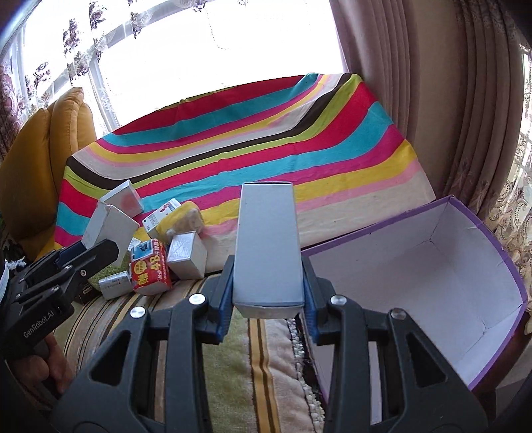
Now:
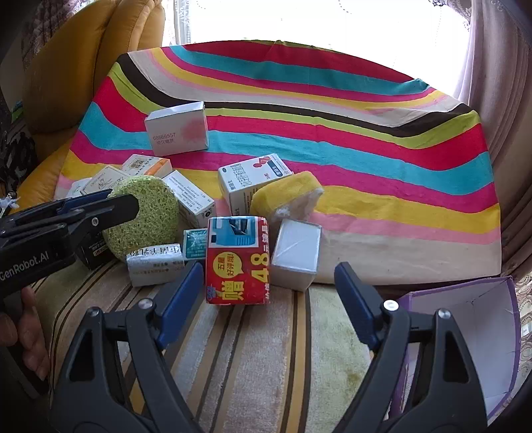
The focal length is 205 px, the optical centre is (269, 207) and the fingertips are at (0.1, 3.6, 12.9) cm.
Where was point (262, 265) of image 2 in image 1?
[155, 261]
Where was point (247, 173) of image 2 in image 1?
[156, 217]
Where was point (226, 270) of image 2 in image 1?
[140, 270]
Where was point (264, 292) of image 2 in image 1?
[157, 274]
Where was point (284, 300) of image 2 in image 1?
[185, 284]
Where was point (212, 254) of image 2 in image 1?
[133, 264]
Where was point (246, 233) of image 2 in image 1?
[147, 249]
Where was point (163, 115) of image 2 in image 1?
[108, 197]
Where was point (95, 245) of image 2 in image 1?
[83, 288]
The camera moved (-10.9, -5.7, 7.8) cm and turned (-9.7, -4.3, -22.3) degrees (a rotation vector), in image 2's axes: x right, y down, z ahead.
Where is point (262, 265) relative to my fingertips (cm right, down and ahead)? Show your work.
In image 1: (155, 261)
Lens distortion: too large to triangulate
Depth by eye ≈ 12.2 cm
Right of the camera = (x − centre x) × depth / focal length = (262 − 269) × 12.2 / 205 = -0.4 cm
Down from the camera = (y − centre y) × depth / focal length = (265 − 207) × 12.2 / 205 = 3.5 cm
From the fingertips = (right, down, depth) − fingertips = (-0.4, 3.5, 12.2) − (0.1, 3.6, 12.9) = (-0.5, -0.1, -0.7) cm
Between the fingers? yes
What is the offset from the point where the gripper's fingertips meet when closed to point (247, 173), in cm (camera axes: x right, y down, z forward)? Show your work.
In image 1: (156, 217)
Lens distortion: too large to triangulate
Depth by eye ≈ 19.7 cm
Right of the camera = (x − centre x) × depth / focal length = (247 − 269) × 19.7 / 205 = -2.1 cm
Down from the camera = (y − centre y) × depth / focal length = (173 − 207) × 19.7 / 205 = -3.3 cm
From the fingertips = (right, down, depth) − fingertips = (-2.1, -3.3, 19.7) − (0.1, 3.6, 12.9) = (-2.2, -6.9, 6.8) cm
Between the fingers? no
